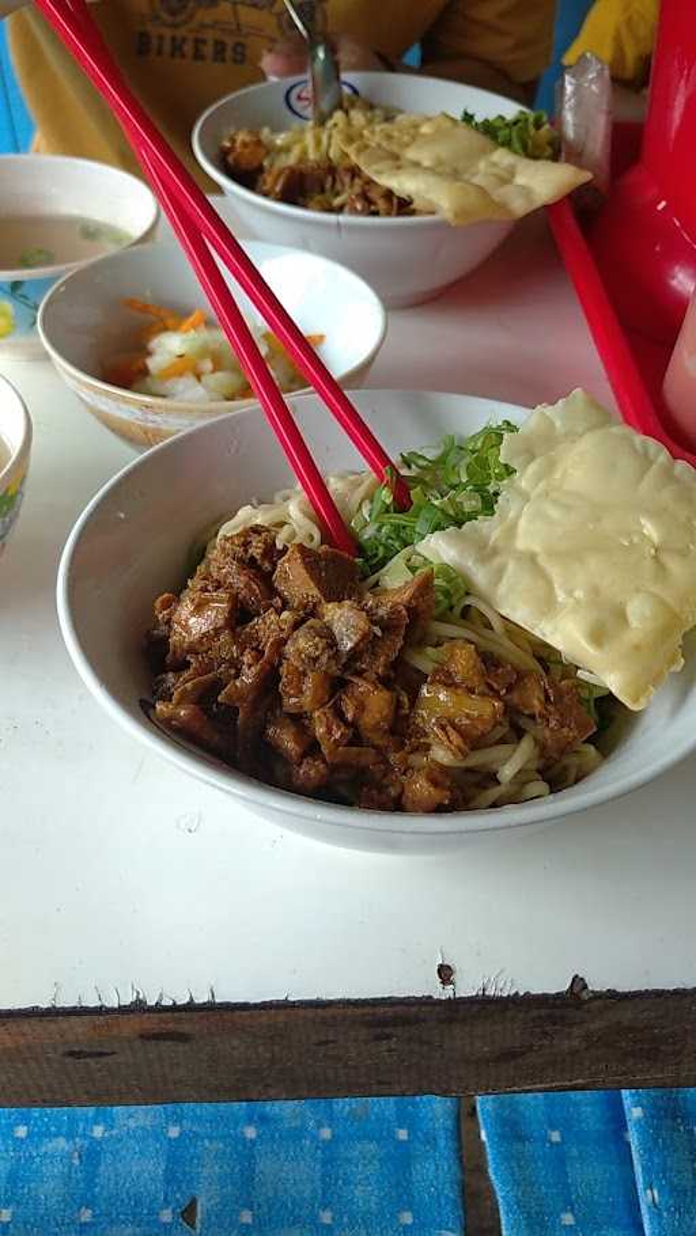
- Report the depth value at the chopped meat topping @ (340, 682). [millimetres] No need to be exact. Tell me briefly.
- Estimated at 444 mm.
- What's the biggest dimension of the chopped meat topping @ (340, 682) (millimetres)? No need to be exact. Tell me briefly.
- Best guess, 123 mm.
